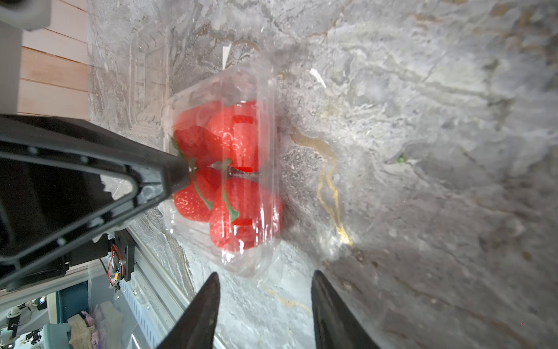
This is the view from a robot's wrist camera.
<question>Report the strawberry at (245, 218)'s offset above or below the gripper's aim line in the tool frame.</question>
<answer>up 0.8 inches</answer>
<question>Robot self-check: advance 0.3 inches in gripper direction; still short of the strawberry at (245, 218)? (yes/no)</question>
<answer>yes</answer>
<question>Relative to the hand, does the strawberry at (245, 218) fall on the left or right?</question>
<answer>left</answer>
